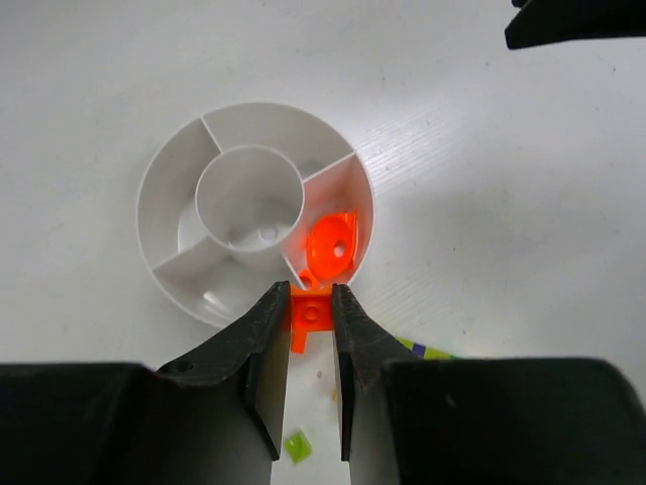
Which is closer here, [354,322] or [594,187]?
[354,322]

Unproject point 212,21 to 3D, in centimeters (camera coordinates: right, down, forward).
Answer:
(-10.9, -21.7, 37.5)

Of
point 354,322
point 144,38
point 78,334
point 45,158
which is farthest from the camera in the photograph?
point 144,38

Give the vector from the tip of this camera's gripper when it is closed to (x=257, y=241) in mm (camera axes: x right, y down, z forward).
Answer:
(-50, -21, 177)

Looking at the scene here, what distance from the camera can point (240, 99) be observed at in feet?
1.180

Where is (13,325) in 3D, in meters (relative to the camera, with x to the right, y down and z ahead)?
(-0.254, 0.063, 0.318)

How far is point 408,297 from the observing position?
33.1 cm

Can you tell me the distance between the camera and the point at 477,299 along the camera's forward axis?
332 mm

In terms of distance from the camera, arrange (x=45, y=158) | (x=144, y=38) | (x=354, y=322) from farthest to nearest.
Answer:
(x=144, y=38) > (x=45, y=158) > (x=354, y=322)

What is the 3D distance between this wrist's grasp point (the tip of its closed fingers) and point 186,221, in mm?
159

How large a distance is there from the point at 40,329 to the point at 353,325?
32.6 cm

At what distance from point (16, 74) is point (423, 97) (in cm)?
37.5

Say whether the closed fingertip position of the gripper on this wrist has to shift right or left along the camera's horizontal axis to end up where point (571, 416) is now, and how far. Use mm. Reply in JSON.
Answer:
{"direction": "right", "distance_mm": 26}

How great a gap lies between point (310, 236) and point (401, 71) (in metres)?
0.191

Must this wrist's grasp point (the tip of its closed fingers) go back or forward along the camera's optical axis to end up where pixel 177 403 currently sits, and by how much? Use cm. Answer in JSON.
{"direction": "back", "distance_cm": 11.4}

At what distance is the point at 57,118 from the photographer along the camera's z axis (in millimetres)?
352

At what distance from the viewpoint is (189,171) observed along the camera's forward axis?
273 mm

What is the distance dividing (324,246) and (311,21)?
23.2 centimetres

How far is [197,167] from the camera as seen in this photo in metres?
0.277

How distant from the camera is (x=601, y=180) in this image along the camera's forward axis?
35.6cm

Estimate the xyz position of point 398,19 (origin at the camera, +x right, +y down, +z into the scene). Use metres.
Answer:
(0.070, -0.222, 0.381)

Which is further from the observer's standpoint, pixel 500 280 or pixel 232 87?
pixel 232 87

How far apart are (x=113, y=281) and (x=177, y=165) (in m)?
0.131

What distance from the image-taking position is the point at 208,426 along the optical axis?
1.72 inches

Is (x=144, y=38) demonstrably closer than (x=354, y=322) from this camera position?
No

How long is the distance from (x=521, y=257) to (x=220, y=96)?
0.304 meters

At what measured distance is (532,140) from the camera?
361 mm
